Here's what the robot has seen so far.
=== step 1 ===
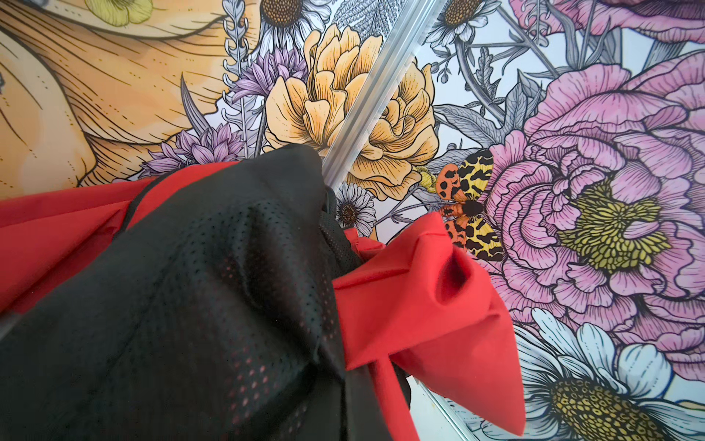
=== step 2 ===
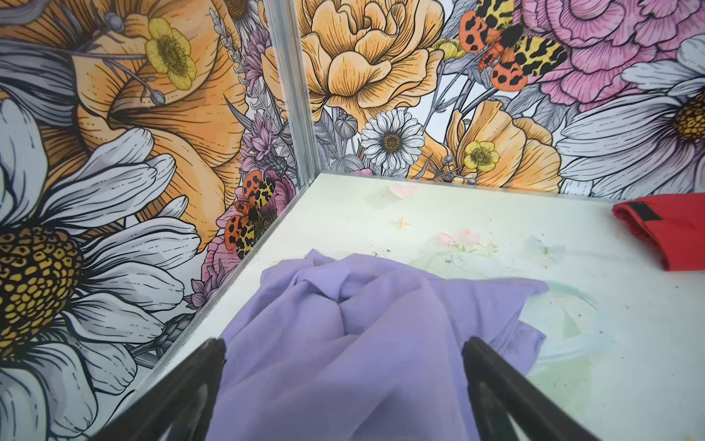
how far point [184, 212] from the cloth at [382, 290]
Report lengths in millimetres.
273 millimetres
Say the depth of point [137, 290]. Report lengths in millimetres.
285 millimetres
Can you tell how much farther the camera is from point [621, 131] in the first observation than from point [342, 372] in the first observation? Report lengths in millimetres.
218 millimetres
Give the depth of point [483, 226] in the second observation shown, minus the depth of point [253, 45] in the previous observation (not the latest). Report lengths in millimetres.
103 millimetres
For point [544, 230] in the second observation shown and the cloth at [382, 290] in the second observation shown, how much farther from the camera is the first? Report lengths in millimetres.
130 millimetres
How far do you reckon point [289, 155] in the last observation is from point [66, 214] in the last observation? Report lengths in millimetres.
364 millimetres
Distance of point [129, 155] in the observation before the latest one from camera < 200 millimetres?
no
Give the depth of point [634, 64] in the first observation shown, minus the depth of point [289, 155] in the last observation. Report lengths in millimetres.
-266 millimetres
